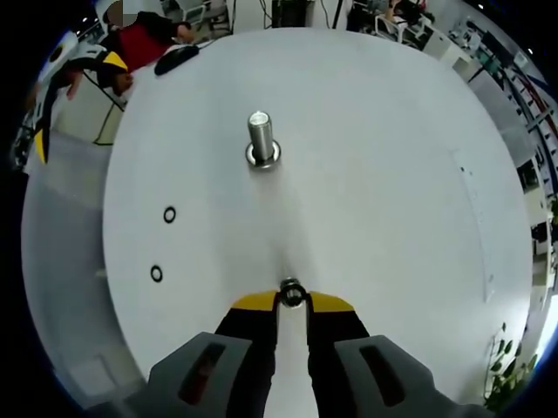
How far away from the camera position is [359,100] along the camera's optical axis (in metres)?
0.223

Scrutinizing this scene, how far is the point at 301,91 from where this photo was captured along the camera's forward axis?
0.223 m

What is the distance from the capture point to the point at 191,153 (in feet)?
0.641

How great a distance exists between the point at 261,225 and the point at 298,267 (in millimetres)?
53

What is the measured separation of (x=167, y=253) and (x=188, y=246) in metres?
0.029

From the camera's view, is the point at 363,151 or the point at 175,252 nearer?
the point at 175,252

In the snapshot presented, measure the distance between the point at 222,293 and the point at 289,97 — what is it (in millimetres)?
253

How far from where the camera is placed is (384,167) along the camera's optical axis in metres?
0.196

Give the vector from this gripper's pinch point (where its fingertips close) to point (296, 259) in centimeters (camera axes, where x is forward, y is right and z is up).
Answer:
(4.4, 0.7, 1.8)

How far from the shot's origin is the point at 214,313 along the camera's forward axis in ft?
0.507

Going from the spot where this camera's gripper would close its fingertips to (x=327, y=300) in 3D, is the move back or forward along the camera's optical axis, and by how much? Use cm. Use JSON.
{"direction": "back", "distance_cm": 3.3}

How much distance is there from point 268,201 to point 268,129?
2.85 inches

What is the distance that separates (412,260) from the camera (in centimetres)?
16.9

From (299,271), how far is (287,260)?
1.5 cm

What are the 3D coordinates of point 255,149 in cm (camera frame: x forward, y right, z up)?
(16.3, -2.7, 5.9)

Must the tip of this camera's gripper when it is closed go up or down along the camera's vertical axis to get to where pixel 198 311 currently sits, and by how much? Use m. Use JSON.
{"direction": "down", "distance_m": 0.038}

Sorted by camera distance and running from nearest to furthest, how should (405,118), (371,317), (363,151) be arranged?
(371,317) < (363,151) < (405,118)

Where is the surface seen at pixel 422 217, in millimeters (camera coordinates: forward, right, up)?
(182, 169, -5)

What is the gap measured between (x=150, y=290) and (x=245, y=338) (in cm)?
17.1

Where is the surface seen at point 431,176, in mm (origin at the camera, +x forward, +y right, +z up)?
(196, 206, 51)

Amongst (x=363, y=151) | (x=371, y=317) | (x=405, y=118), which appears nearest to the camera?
(x=371, y=317)

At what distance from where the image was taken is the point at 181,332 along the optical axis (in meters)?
0.146

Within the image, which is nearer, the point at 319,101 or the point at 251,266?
the point at 251,266

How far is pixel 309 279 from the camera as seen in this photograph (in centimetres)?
16.5

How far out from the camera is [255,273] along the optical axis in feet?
0.543

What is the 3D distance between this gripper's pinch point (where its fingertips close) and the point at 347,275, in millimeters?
70
